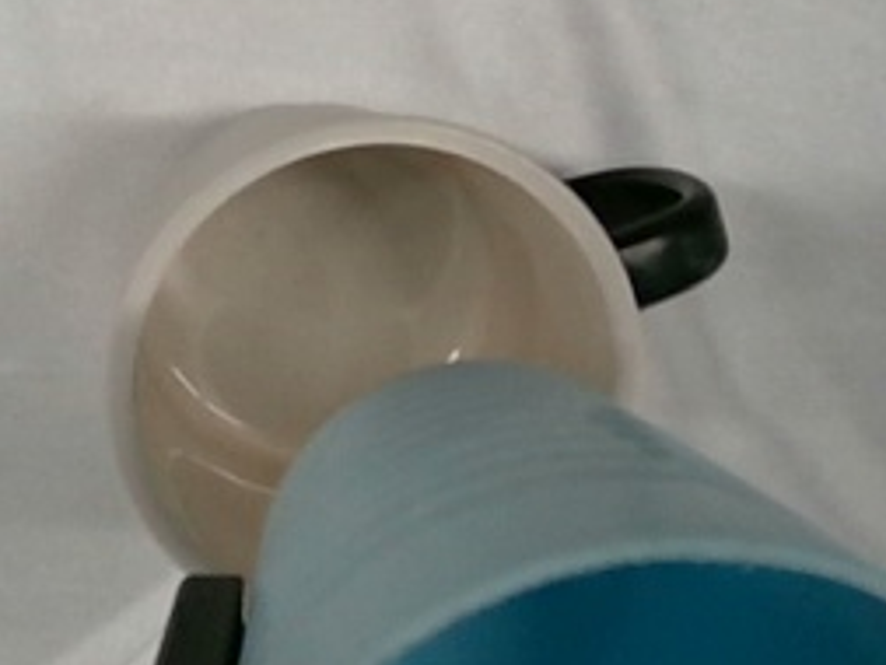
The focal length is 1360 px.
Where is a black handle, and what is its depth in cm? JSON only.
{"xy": [656, 211], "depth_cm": 31.8}
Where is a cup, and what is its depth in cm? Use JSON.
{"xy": [337, 253], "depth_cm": 32.1}
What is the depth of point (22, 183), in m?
0.311
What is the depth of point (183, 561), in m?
0.244
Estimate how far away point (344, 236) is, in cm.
32.0
